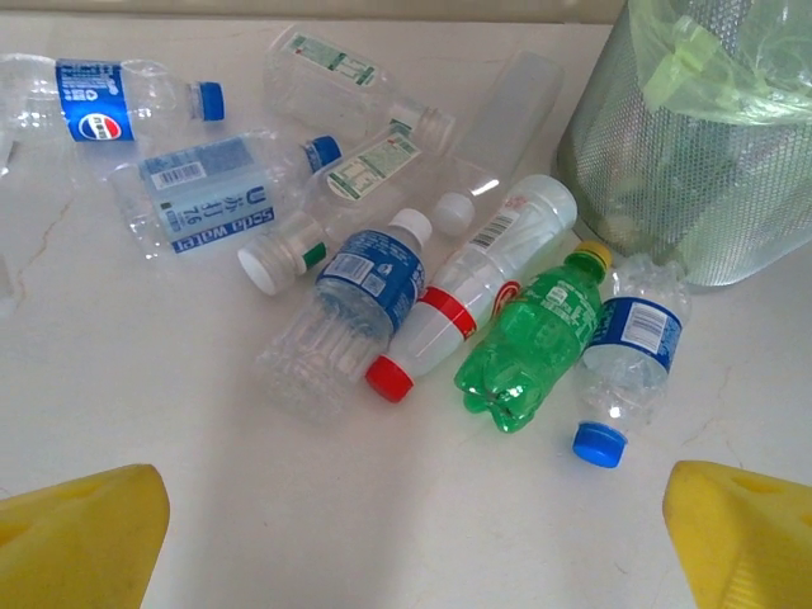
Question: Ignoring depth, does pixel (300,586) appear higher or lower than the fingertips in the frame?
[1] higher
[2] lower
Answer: [2] lower

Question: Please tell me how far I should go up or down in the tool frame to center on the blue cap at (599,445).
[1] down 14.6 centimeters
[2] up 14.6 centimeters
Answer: [1] down 14.6 centimeters

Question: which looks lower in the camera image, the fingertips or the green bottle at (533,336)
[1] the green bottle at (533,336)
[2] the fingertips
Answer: [2] the fingertips

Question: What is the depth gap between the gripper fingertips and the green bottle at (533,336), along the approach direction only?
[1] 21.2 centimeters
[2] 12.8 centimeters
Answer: [1] 21.2 centimeters

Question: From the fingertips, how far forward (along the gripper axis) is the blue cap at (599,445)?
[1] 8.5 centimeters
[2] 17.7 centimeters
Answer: [2] 17.7 centimeters

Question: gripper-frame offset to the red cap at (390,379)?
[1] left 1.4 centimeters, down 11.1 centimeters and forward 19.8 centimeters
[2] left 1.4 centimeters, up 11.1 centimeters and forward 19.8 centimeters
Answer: [1] left 1.4 centimeters, down 11.1 centimeters and forward 19.8 centimeters

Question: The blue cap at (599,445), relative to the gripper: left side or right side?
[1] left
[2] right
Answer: [2] right

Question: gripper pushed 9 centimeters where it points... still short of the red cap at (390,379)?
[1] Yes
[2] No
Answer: [1] Yes

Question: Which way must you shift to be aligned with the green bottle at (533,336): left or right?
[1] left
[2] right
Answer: [2] right

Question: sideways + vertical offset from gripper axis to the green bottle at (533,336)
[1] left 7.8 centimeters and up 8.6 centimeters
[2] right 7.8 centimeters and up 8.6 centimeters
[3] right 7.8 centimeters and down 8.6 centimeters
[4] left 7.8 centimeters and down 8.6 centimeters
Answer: [3] right 7.8 centimeters and down 8.6 centimeters

